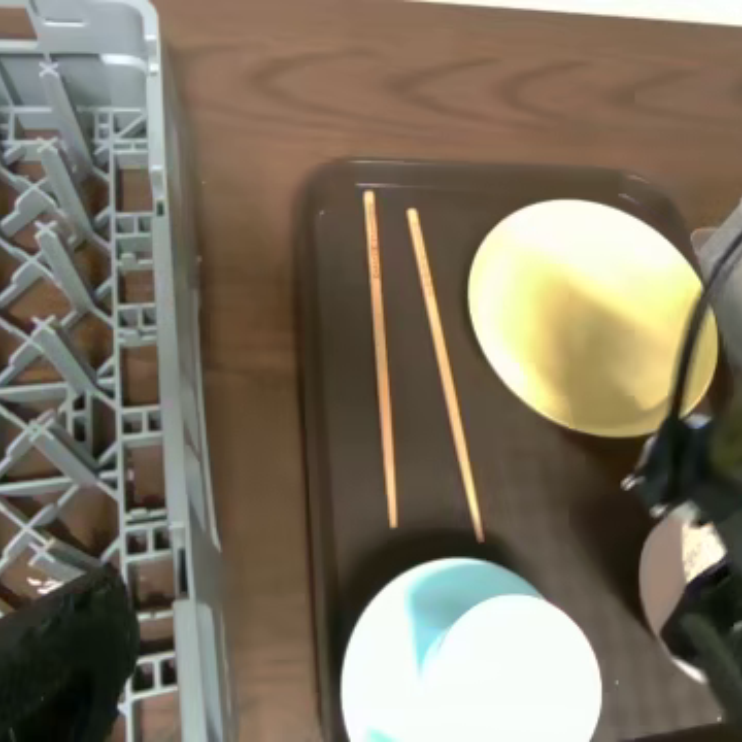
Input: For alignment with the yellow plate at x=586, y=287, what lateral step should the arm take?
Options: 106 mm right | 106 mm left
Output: 106 mm right
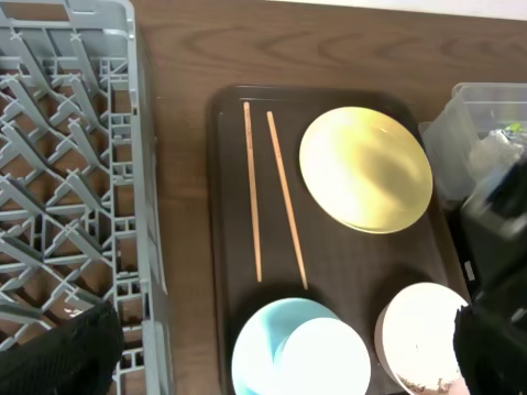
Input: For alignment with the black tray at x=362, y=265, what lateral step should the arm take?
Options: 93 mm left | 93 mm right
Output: 93 mm right
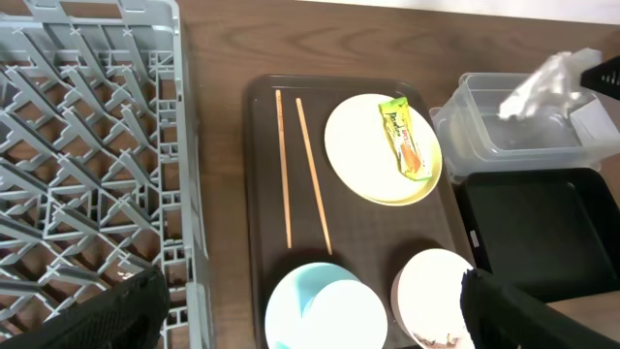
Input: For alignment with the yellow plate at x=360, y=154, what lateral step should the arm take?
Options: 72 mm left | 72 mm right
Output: 72 mm right
